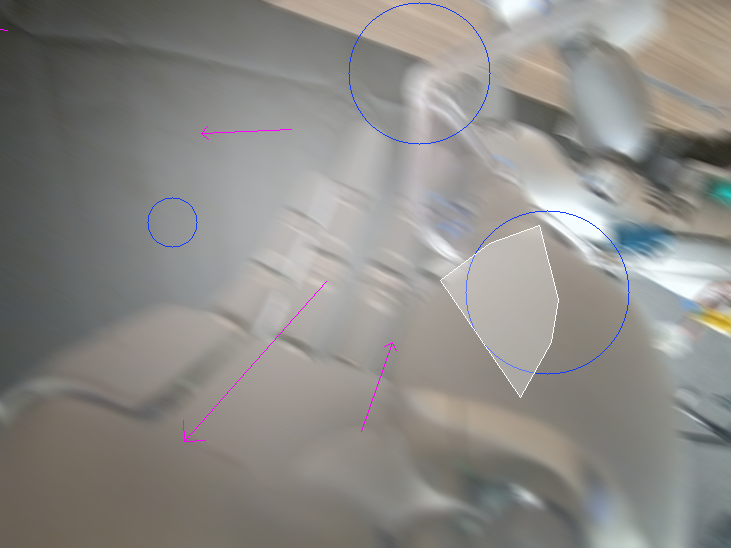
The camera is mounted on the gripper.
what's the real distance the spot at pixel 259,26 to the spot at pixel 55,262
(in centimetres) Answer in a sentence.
The distance of the spot at pixel 259,26 from the spot at pixel 55,262 is about 43.4 centimeters.

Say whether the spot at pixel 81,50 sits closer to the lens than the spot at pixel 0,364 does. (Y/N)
Y

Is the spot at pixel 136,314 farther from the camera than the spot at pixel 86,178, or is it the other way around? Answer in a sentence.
In this photo, of the spot at pixel 136,314 and the spot at pixel 86,178, the more distant one is the spot at pixel 136,314.

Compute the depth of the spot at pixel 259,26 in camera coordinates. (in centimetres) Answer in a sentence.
The spot at pixel 259,26 is at a depth of 47.7 centimeters.

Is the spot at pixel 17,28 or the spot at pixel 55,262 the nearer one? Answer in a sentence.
Looking at the spot at pixel 17,28 and the spot at pixel 55,262, what sits nearer the lens is the spot at pixel 17,28.

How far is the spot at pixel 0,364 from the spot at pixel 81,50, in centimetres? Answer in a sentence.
The vector from the spot at pixel 0,364 to the spot at pixel 81,50 has a length of 46.2 centimeters.

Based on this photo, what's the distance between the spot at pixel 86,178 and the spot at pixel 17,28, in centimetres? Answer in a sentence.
From the spot at pixel 86,178 to the spot at pixel 17,28 it is 16.0 centimeters.

